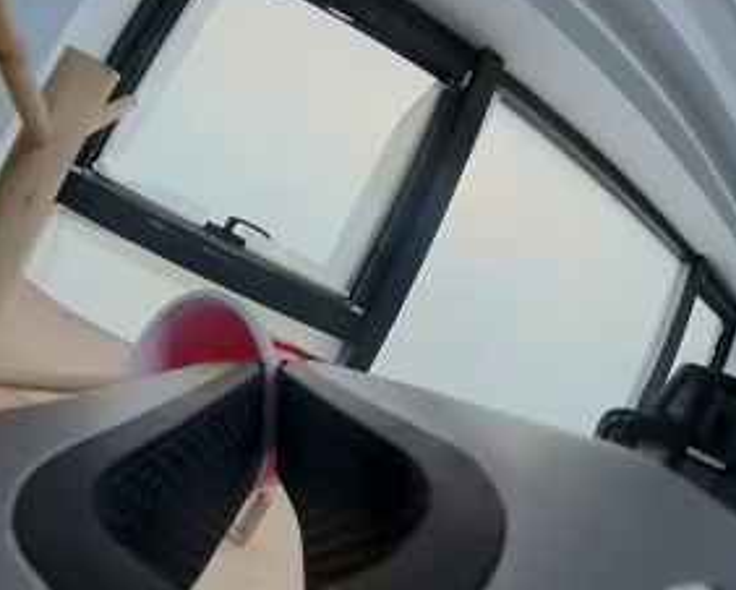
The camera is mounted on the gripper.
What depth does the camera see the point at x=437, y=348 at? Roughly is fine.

130 cm

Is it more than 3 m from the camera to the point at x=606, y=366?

no

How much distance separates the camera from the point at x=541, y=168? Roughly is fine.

134 cm

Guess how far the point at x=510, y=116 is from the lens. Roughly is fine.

123 cm

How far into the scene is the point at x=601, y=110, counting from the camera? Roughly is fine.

112 cm

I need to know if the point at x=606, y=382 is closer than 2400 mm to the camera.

yes

